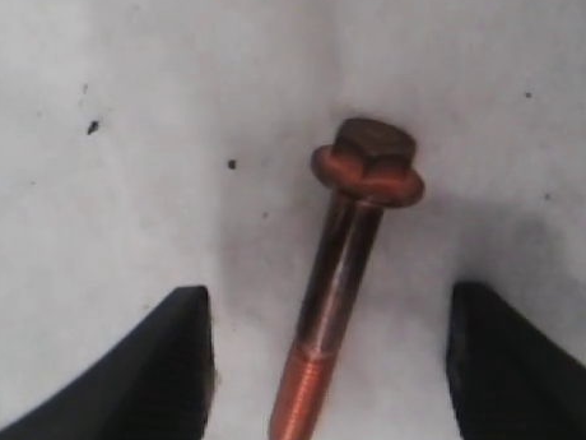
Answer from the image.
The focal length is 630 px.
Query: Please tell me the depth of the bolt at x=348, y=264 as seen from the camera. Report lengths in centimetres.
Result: around 12.8 centimetres
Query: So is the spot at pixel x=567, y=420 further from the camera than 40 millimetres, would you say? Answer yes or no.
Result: yes
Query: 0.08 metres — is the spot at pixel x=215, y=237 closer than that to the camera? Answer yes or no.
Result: no
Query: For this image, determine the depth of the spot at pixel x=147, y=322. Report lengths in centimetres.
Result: around 10.3 centimetres
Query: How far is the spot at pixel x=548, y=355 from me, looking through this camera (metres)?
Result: around 0.089 metres
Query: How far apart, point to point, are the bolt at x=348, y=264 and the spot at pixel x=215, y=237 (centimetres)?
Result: around 3.6 centimetres
